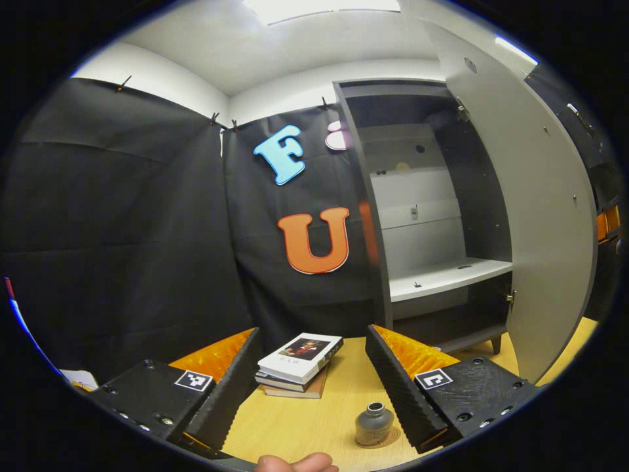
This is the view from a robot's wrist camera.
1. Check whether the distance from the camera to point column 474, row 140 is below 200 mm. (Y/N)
N
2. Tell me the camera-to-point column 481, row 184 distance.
436 mm
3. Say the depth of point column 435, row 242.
612 mm
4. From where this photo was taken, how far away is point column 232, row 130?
1020 mm
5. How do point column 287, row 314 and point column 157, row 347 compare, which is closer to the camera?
Point column 157, row 347
